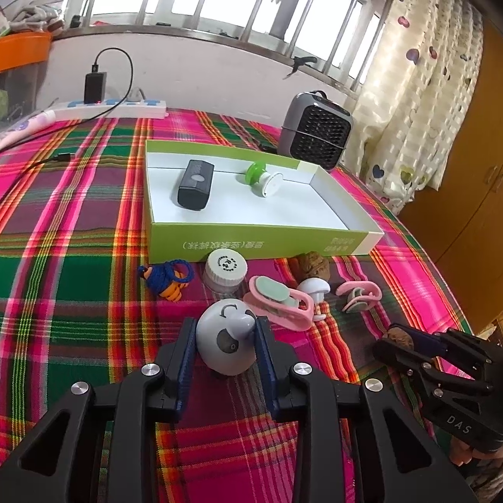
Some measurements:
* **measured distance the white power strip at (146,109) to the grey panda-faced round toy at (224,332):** 438 mm
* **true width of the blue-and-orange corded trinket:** 28 mm
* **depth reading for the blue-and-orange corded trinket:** 136 mm
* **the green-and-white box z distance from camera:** 269 mm
